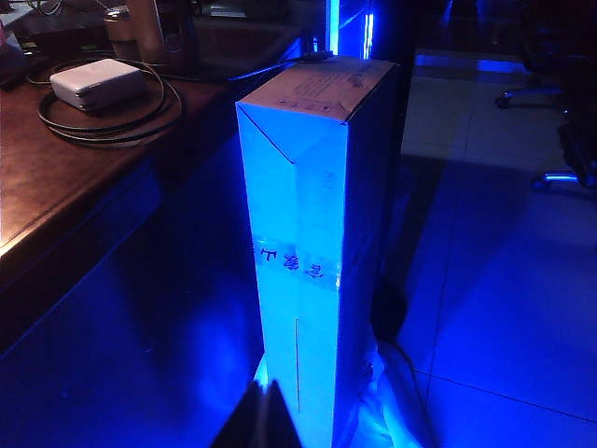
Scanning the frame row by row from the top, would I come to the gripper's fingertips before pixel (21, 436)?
Yes.
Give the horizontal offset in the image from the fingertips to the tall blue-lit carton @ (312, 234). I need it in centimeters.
About 1.2 cm right, I think.
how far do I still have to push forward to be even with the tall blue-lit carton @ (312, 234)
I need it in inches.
It's 12.4 in.
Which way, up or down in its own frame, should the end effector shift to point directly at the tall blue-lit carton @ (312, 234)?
Shift down.
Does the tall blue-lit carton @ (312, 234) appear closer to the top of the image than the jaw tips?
Yes.
